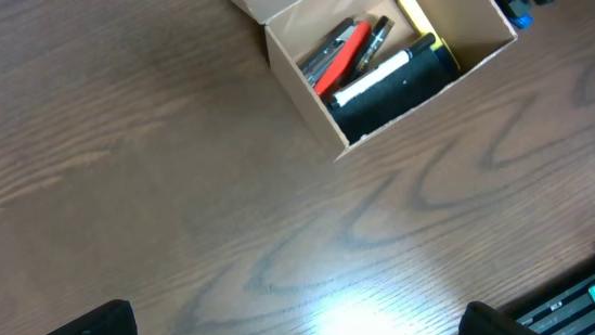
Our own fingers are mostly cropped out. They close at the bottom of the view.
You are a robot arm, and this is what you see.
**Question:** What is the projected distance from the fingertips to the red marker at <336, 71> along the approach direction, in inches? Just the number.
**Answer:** 13.6

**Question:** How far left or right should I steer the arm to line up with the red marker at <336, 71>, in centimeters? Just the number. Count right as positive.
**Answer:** 4.7

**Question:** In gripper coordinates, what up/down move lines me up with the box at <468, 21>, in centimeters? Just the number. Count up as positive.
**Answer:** 7.5

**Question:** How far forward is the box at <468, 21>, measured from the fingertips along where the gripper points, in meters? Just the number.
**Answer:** 0.319

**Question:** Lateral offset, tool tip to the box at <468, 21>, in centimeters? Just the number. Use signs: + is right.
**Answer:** 17.4

